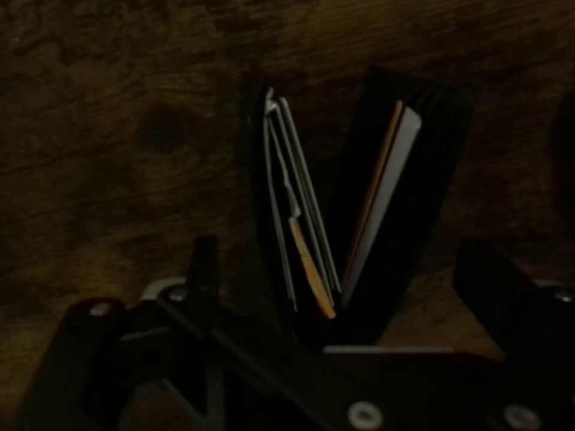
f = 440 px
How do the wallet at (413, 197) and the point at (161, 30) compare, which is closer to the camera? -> the wallet at (413, 197)
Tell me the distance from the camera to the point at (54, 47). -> 21.5 centimetres
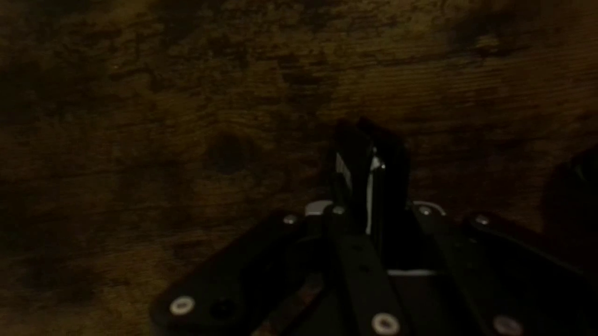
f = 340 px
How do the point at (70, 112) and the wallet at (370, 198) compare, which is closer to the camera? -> the wallet at (370, 198)
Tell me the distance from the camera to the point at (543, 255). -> 10.1 centimetres
